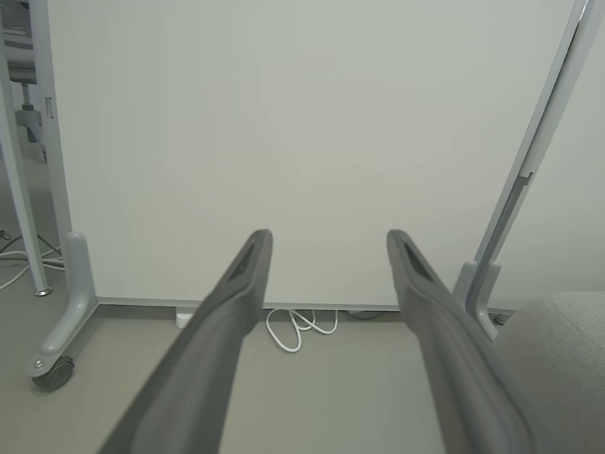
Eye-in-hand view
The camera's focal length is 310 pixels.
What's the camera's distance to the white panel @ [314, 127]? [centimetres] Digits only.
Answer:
62.7
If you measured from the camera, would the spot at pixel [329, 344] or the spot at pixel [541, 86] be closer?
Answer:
spot at pixel [541, 86]
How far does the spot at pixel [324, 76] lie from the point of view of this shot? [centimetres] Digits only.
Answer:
58.5
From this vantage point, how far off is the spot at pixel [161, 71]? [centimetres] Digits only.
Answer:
57.1
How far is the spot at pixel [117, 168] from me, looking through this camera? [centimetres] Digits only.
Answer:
64.6
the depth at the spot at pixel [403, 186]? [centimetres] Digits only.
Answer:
69.5
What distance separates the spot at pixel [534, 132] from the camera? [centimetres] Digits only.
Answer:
65.3
